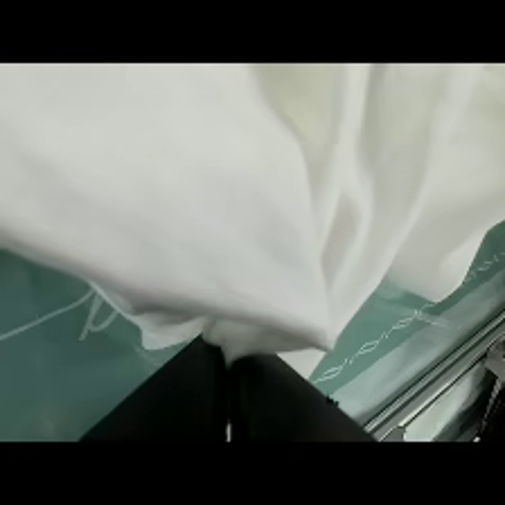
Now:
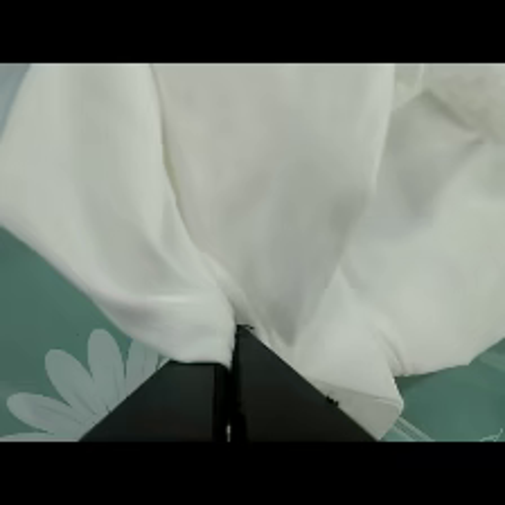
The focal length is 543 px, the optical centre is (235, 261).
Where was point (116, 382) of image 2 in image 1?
out of view
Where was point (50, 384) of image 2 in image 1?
out of view
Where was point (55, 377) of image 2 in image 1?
out of view
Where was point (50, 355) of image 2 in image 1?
out of view
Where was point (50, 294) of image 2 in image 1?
out of view
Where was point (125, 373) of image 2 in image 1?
out of view
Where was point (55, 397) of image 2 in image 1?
out of view
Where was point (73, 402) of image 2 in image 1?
out of view
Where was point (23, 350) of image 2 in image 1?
out of view
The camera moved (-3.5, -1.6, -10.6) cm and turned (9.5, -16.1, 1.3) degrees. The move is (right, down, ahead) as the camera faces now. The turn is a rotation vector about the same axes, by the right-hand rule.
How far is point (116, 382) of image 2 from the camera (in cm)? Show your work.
Match in image 1: out of view, so can't triangulate
Estimated depth ~ 23.1 cm
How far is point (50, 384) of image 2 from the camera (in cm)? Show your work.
Match in image 1: out of view, so can't triangulate
Estimated depth ~ 21.8 cm
